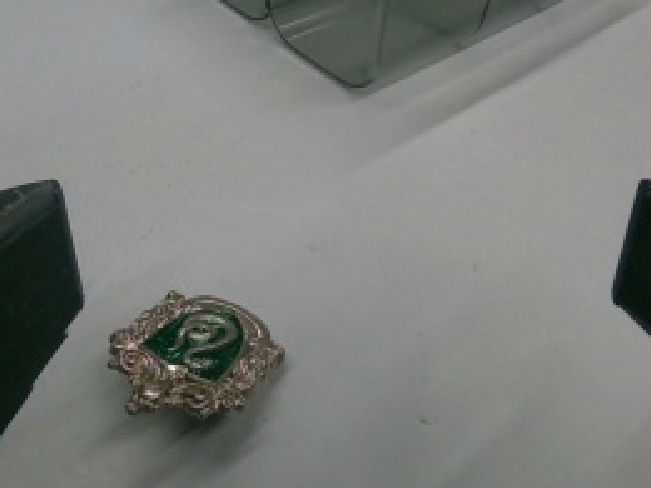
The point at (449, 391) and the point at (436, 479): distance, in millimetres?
Approx. 21 mm

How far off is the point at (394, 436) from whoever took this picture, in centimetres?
Approx. 12.1 cm

